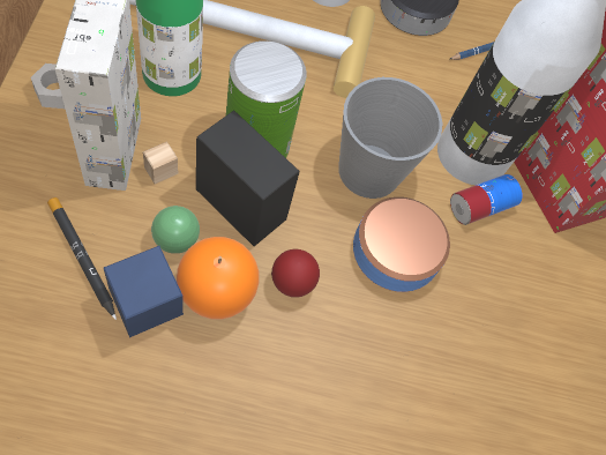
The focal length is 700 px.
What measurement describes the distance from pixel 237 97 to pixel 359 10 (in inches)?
9.72

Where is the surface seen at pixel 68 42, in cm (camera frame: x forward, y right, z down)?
(50.9, -17.4, -13.7)

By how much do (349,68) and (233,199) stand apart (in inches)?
8.33

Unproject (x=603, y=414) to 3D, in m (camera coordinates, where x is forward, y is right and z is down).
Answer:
(0.624, 0.264, 0.164)

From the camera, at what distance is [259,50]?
0.596 meters

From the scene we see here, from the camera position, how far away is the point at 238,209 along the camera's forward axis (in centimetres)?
61.7

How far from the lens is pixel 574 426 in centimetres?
61.5

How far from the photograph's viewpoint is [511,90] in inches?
23.15

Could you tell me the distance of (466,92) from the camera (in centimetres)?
65.4

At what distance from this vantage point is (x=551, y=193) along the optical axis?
689 mm

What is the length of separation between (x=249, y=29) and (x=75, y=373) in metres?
0.396

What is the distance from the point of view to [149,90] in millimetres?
708

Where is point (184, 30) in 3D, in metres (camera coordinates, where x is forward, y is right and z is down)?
(0.628, -0.108, -0.179)

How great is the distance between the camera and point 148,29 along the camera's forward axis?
62.9 centimetres

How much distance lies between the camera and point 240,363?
596mm
